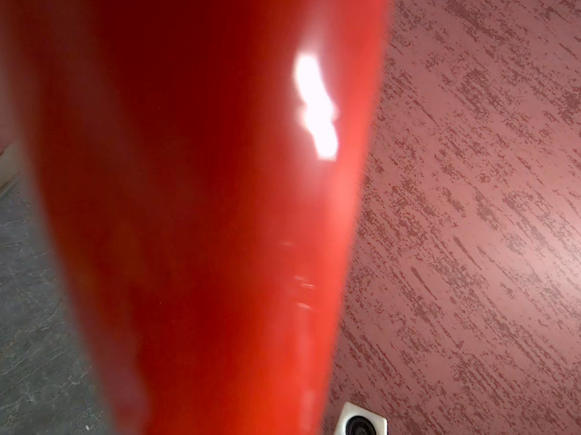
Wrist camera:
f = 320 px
From the viewpoint of this photo, the surface at [494, 221] is 63 centimeters away.
The depth of the surface at [441, 365] is 65 centimeters.
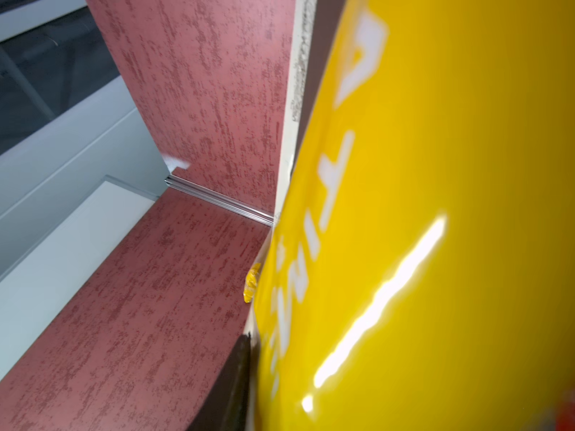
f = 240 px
From the viewpoint of this photo, the surface at [232, 41] is 46 centimeters away.
The depth of the surface at [267, 414] is 7 centimeters.
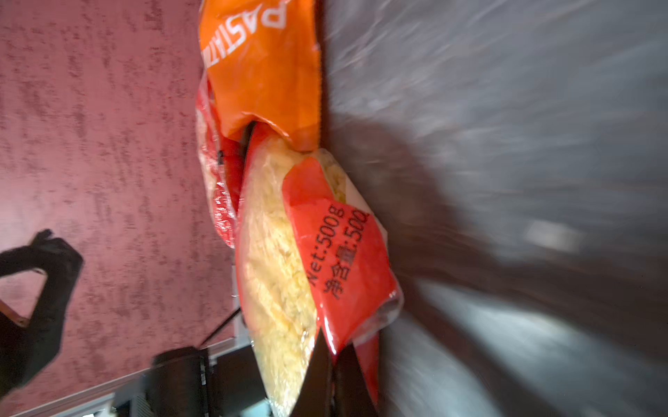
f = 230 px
From the viewpoint of this photo, the surface at [55, 78] is 35 centimeters away.
The depth of the surface at [516, 89] is 7 centimeters.
